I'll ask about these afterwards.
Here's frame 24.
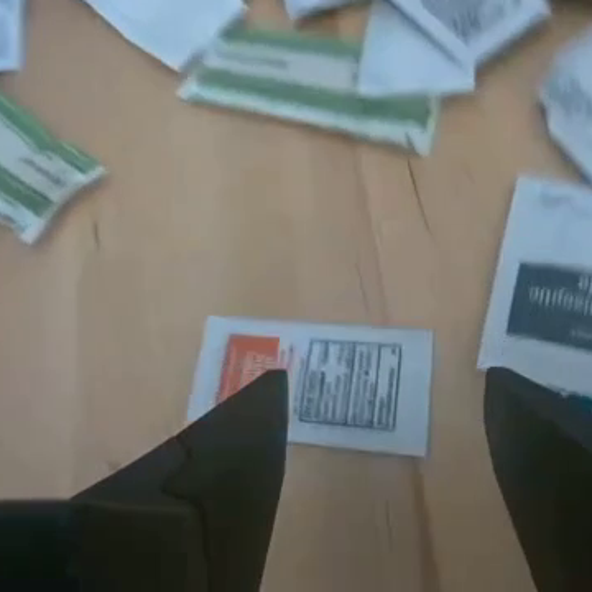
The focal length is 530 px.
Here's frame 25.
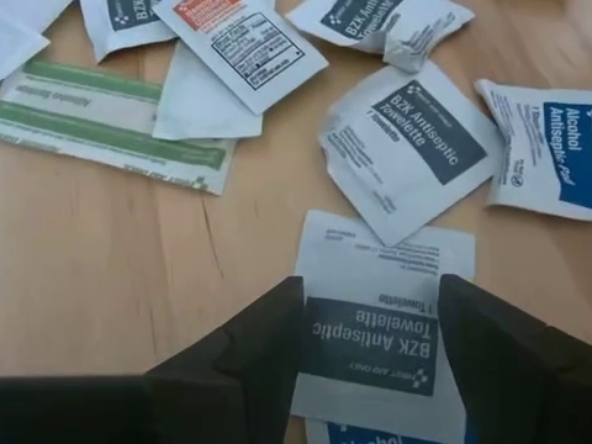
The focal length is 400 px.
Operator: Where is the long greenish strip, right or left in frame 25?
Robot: left
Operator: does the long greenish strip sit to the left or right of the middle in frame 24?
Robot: right
